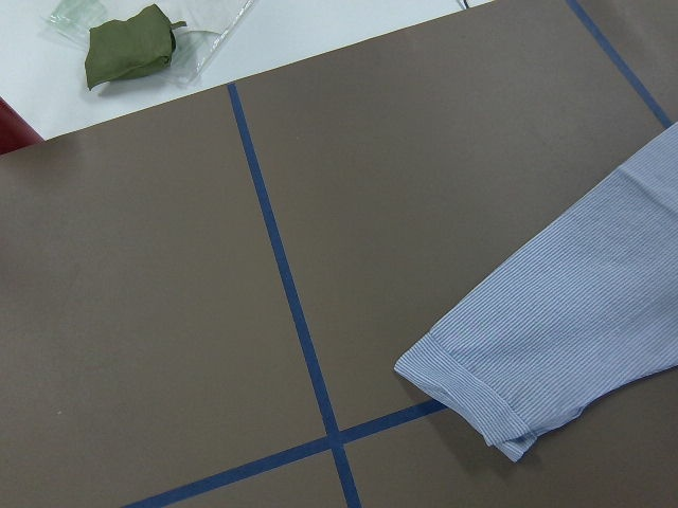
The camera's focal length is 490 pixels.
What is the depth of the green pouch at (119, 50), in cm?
68.3
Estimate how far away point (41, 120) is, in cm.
68.6
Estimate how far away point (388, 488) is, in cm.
37.5
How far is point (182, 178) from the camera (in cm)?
51.0
